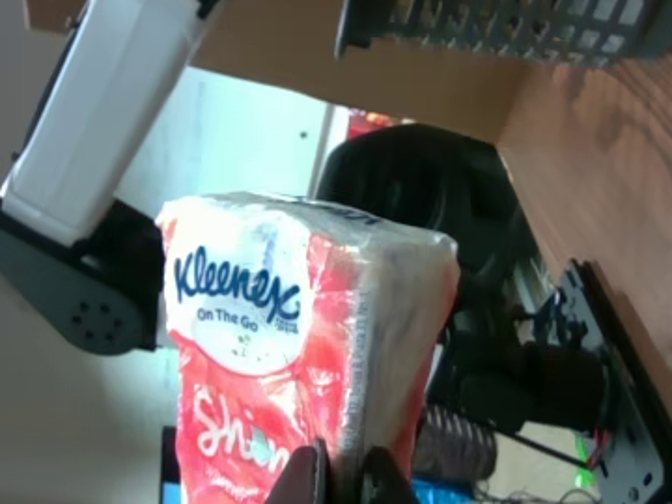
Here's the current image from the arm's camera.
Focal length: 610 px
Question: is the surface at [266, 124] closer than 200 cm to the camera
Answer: no

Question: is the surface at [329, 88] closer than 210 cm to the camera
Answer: yes

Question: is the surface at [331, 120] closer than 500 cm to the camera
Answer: yes

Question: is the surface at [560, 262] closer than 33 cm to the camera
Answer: no

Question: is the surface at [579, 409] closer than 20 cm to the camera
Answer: no

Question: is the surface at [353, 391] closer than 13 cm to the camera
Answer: yes

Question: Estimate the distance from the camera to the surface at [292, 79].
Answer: roughly 86.2 cm

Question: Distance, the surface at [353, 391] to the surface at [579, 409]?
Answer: roughly 39.0 cm

